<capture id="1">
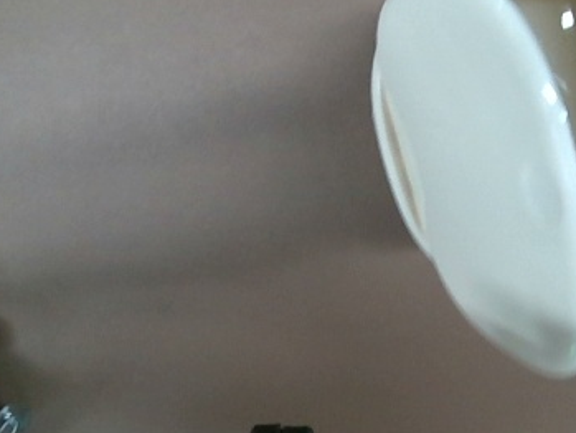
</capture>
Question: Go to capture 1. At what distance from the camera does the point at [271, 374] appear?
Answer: 44.6 cm

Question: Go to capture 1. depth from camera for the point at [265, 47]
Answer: 38.1 cm

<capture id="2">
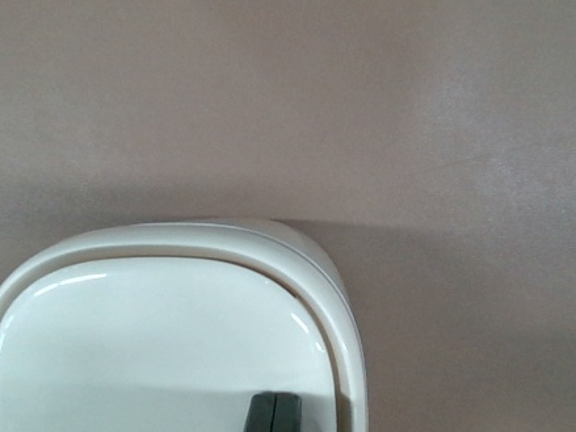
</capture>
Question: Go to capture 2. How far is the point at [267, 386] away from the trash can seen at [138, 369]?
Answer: 4.2 cm

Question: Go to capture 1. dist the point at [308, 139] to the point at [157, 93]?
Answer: 10.3 cm

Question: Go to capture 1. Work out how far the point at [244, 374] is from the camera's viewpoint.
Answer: 45.3 cm

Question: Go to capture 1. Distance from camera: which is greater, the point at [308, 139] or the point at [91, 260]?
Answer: the point at [91, 260]

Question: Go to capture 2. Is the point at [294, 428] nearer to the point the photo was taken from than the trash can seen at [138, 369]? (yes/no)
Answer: yes

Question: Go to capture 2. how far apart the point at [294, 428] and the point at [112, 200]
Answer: 21.5 cm

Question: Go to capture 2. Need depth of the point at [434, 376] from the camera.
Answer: 28.6 cm

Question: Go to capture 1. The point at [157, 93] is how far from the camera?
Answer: 41.2 cm

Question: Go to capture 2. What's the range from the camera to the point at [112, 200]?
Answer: 30.3 cm

